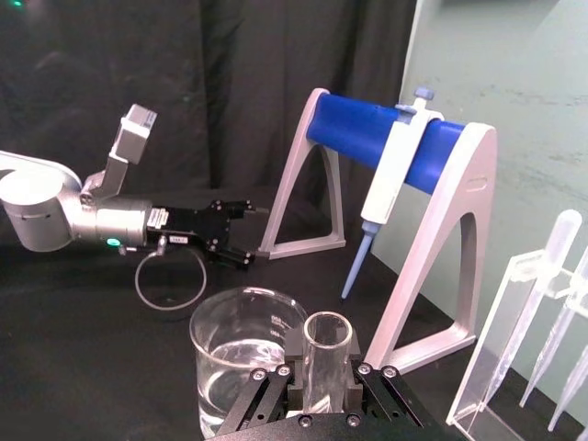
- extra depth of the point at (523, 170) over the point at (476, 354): 37.1 centimetres.
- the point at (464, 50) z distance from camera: 76.8 centimetres.
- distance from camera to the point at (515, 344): 30.4 centimetres.
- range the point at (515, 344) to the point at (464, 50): 68.4 centimetres.
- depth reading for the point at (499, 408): 37.6 centimetres.
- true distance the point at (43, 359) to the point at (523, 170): 81.2 centimetres.
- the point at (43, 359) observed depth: 38.7 centimetres.
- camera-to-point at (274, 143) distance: 92.0 centimetres.
